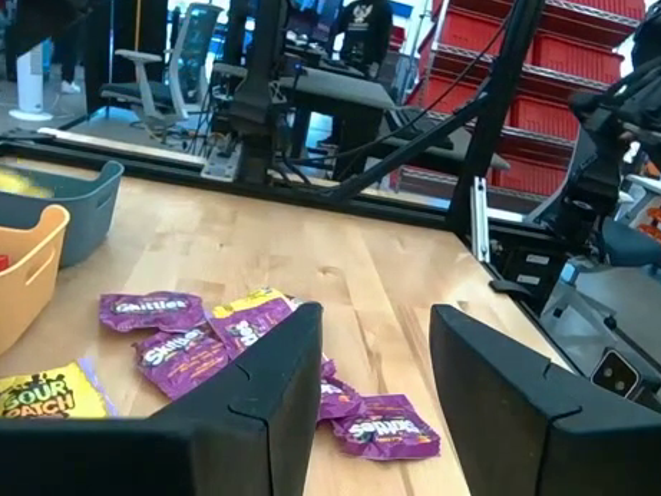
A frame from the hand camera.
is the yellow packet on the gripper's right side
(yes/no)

No.

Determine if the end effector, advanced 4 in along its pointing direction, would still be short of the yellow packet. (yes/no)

Yes.

